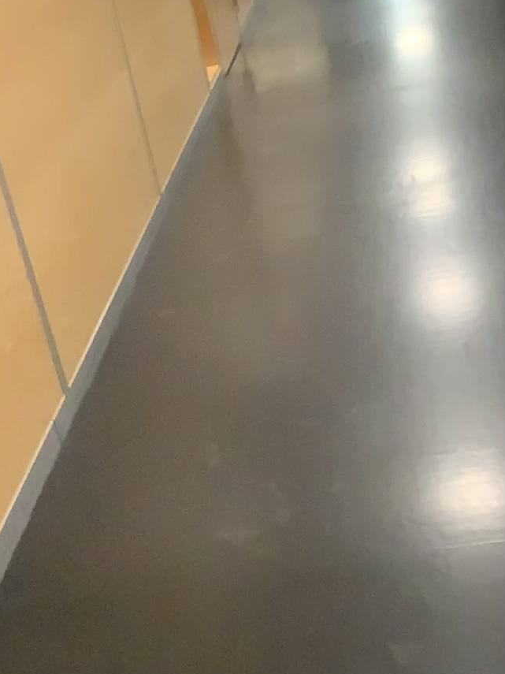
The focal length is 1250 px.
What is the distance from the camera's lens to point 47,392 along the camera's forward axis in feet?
10.3

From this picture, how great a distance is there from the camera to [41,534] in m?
2.76

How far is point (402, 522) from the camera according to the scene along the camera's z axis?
2.51m

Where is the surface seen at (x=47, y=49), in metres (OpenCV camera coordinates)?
(-0.57, -0.80, 3.51)

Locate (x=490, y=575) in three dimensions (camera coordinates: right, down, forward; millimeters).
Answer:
(437, 438, 2290)

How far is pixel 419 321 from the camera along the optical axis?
3.35m

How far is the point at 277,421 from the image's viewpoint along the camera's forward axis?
3.00m

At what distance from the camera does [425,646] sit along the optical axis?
2153mm

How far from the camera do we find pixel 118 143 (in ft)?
13.7

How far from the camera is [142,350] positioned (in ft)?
11.7

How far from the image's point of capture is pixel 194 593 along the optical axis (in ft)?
8.00
